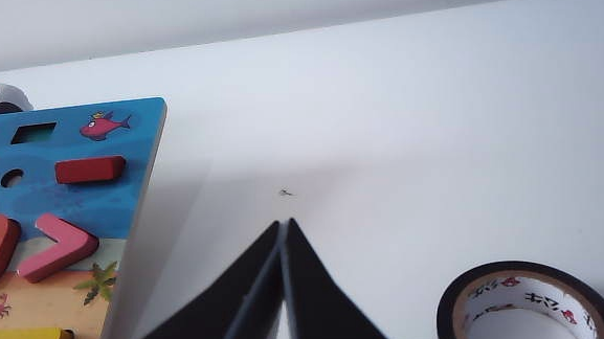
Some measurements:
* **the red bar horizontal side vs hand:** left
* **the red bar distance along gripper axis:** 10.7cm
